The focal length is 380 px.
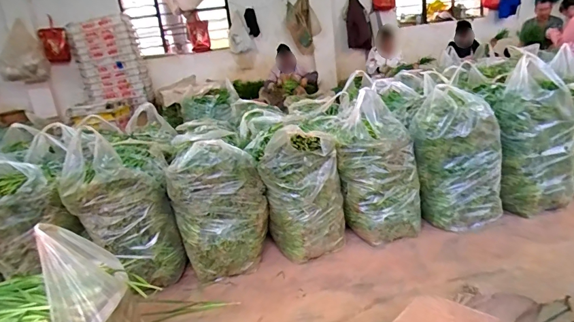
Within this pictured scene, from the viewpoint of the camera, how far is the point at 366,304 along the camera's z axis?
1217 mm

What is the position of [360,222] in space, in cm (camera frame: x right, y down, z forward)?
(29.4, 24.8, 153.0)

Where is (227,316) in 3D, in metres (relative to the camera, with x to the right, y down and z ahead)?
(-0.196, 0.514, 1.252)

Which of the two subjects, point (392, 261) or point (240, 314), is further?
point (392, 261)

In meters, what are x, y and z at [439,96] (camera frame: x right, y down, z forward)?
(0.596, -0.253, 1.482)

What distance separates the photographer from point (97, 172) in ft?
4.271

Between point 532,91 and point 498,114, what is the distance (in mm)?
141

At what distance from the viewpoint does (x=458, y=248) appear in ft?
4.714

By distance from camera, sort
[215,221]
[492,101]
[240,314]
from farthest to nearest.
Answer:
[492,101]
[215,221]
[240,314]

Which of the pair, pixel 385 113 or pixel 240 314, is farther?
pixel 385 113

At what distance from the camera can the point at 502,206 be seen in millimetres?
1523

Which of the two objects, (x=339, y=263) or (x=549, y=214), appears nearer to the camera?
(x=339, y=263)

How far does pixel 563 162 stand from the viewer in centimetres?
152.4

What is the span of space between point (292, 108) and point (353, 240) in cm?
89.6

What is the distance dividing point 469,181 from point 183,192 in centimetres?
108.7

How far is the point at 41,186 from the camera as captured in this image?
4.235 feet

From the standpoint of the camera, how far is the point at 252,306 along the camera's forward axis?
1274 mm

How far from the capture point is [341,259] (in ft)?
4.845

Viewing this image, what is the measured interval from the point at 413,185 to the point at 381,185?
0.141 meters

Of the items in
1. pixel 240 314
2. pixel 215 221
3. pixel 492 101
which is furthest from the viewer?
pixel 492 101

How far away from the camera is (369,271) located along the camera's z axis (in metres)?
1.389

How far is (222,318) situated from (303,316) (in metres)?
0.281

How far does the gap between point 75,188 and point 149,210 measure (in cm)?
25.2
